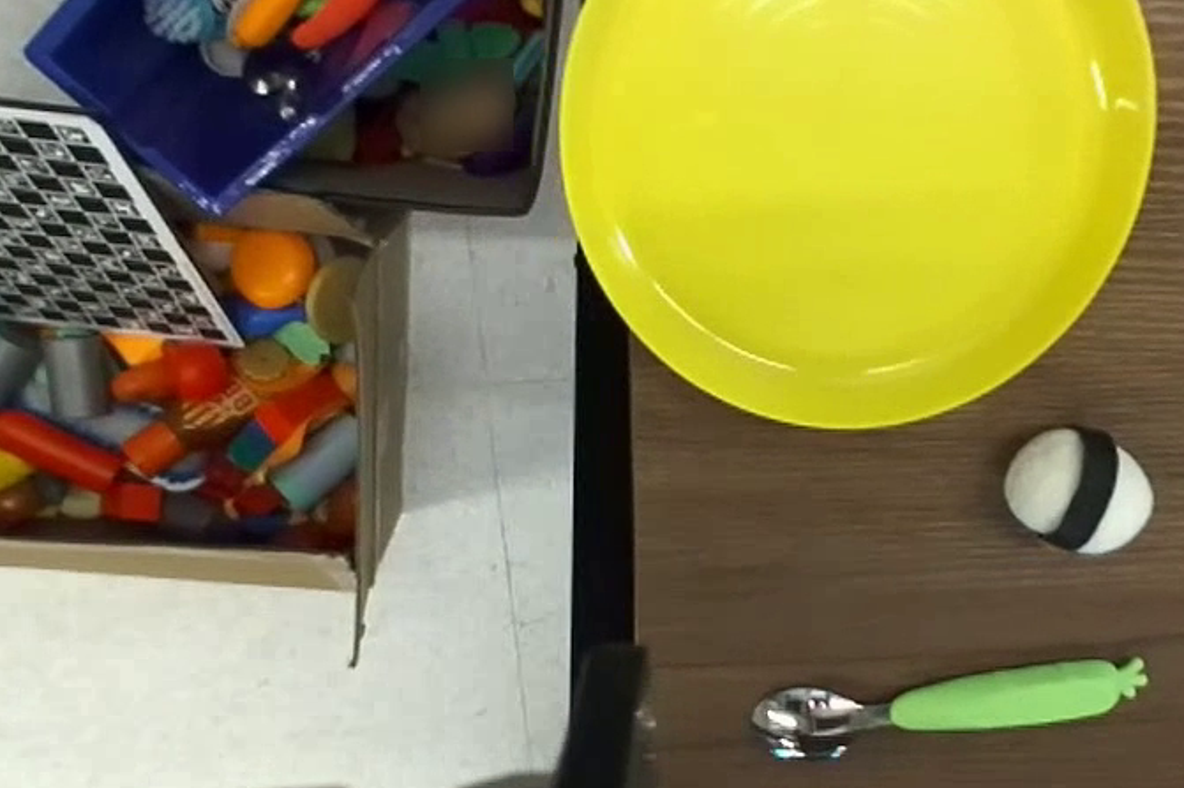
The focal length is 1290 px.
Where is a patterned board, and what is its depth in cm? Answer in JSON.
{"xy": [6, 208], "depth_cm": 81.1}
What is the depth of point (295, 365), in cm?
98.4
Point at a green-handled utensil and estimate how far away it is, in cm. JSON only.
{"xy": [1015, 697], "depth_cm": 48.3}
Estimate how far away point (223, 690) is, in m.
1.205
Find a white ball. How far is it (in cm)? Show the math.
Pixel: (1049, 482)
Endpoints: (1014, 457), (1148, 524)
Span in pixels = sqrt((1148 - 1014)^2 + (524 - 457)^2) = 150 px
True span: about 5.0 cm
Distance from the camera = focal length * true span / span in pixels = 1290 * 5.0 / 150 = 43.0 cm
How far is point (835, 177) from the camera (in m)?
0.404
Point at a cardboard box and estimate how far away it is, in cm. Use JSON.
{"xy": [71, 554], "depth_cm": 95.8}
